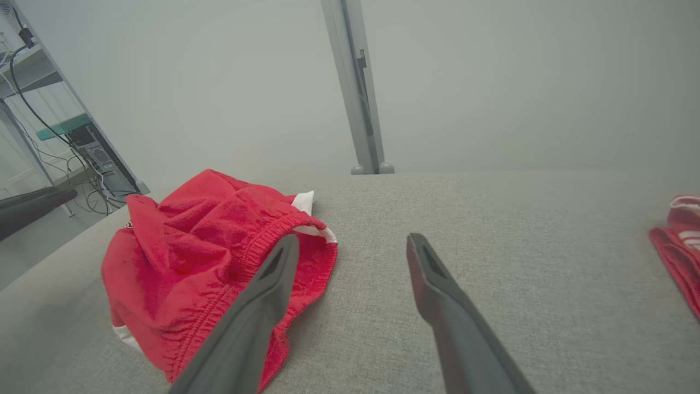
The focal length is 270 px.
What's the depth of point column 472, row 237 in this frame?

~24.6 centimeters

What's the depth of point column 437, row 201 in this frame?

~31.0 centimeters

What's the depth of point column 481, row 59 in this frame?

~50.4 centimeters

